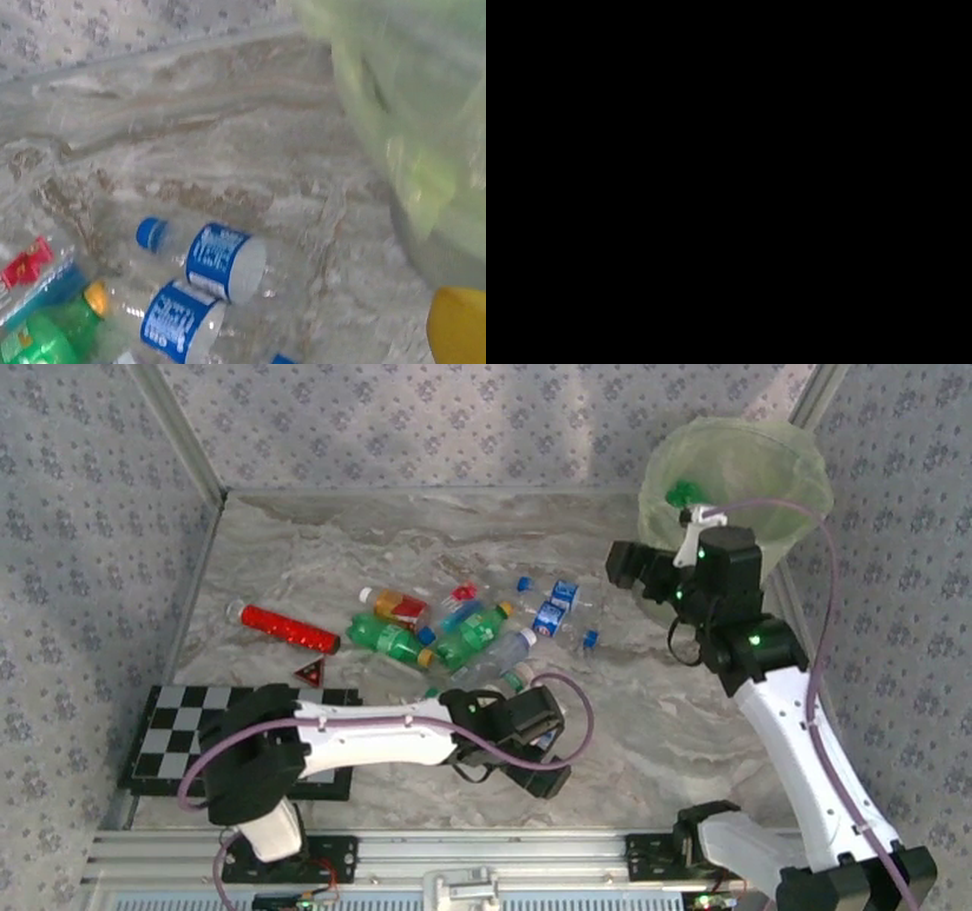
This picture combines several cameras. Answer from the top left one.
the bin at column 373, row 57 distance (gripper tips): 0.100 metres
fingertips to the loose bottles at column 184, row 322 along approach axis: 0.175 metres
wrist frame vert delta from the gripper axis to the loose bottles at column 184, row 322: Down: 0.189 metres
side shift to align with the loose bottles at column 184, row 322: Left: 0.010 metres
